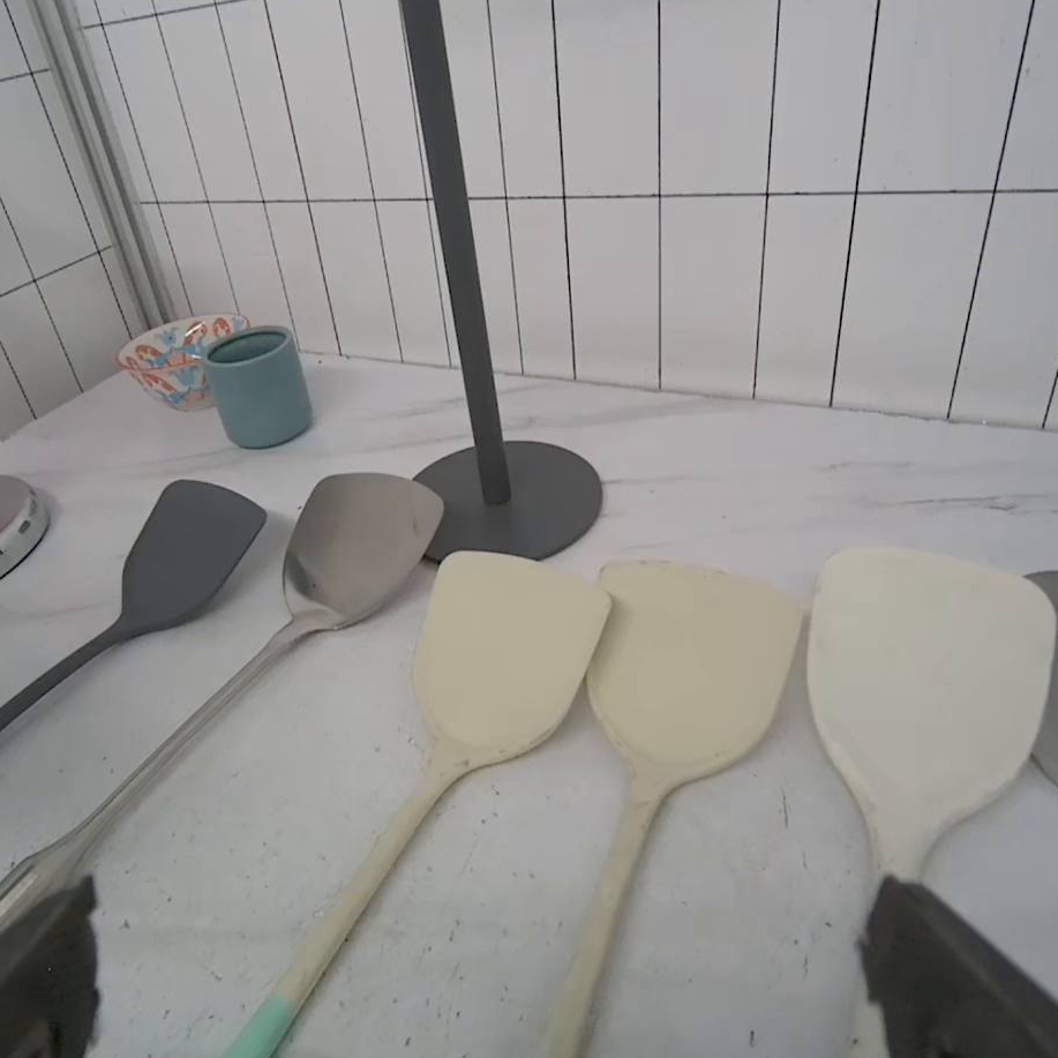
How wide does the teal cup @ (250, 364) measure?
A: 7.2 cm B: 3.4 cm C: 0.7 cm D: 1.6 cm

A

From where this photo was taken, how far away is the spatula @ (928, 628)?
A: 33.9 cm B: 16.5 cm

A

